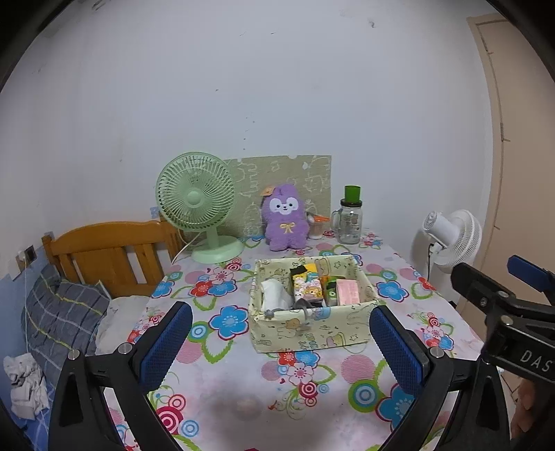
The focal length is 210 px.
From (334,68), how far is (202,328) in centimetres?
88.5

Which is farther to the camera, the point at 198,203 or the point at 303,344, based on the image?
the point at 198,203

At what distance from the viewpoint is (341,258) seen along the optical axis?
41.6 centimetres

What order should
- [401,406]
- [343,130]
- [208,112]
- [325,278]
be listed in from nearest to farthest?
[401,406], [325,278], [208,112], [343,130]

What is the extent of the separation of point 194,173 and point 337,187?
50.4cm

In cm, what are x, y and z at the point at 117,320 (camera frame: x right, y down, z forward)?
(-48.4, 23.3, 46.7)

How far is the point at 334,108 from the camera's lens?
2.055 ft

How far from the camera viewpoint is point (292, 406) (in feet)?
0.754

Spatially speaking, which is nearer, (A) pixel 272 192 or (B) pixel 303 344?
(B) pixel 303 344

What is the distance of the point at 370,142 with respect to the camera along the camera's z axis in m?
0.685

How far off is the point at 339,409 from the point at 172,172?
1.908 ft

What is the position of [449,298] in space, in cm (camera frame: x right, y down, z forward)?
(120.7, 40.1, 112.4)

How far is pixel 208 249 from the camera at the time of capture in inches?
25.46

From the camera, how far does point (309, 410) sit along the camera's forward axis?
221 millimetres

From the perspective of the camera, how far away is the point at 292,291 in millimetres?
435

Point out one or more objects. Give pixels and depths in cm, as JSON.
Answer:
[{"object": "pale cartoon-print fabric box", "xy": [312, 328], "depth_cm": 29.2}, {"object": "mint-green desk fan", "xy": [195, 201], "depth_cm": 48.8}, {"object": "flower-print tablecloth", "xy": [239, 398], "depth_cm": 24.3}]

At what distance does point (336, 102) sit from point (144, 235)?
0.862 m

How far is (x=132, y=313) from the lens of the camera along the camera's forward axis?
1.673 feet
